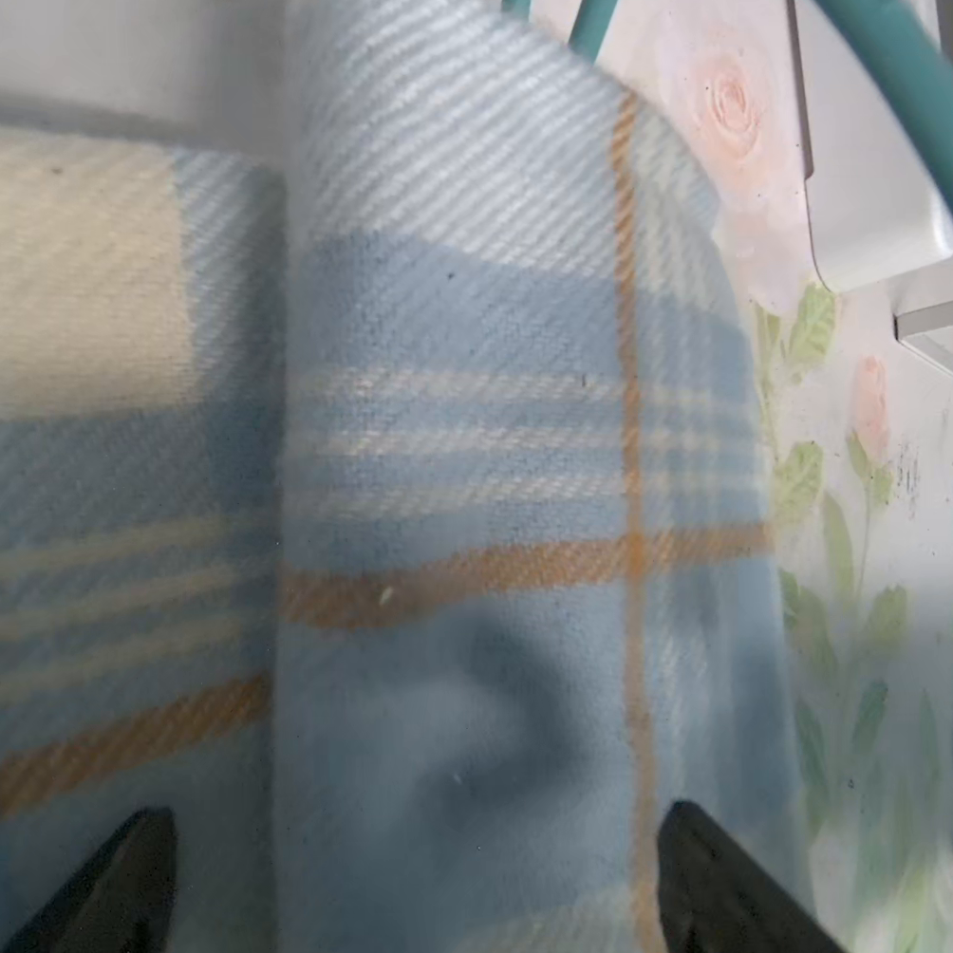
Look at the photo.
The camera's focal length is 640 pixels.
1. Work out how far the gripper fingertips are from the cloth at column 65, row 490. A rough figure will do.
68mm
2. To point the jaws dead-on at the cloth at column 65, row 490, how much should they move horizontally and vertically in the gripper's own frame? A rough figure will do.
left 50mm; up 42mm
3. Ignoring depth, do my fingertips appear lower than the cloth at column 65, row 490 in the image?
yes
